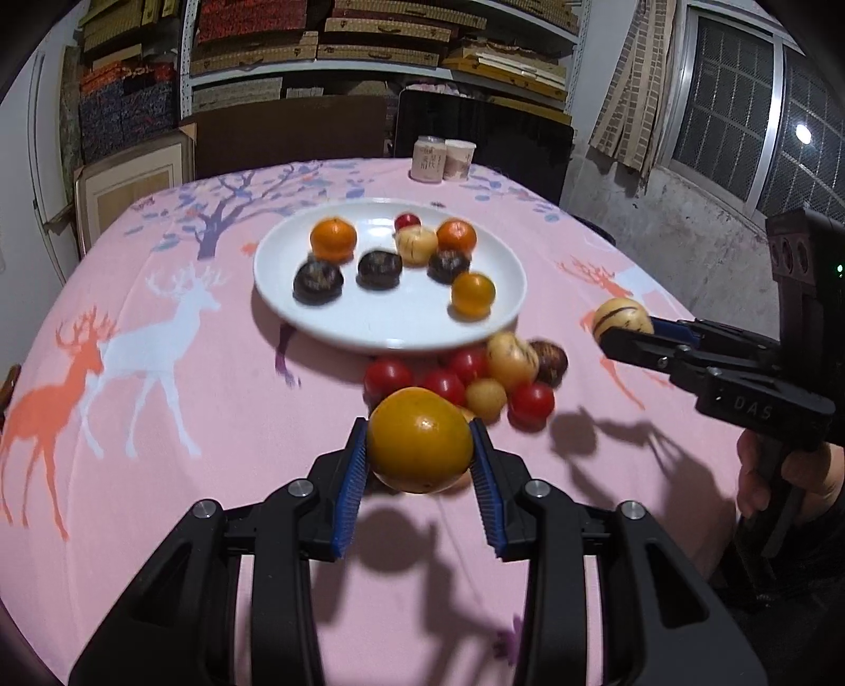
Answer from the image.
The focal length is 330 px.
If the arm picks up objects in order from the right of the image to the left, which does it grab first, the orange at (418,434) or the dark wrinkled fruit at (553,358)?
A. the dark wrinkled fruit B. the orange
A. the dark wrinkled fruit
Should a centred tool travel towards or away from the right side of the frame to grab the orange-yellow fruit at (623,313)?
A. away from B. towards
B. towards
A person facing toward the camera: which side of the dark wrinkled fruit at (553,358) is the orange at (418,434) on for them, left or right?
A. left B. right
B. right
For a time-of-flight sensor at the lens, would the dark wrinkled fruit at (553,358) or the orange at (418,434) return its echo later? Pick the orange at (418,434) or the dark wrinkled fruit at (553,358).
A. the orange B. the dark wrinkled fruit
B. the dark wrinkled fruit
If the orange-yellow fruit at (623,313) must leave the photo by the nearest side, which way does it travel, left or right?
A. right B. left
A. right
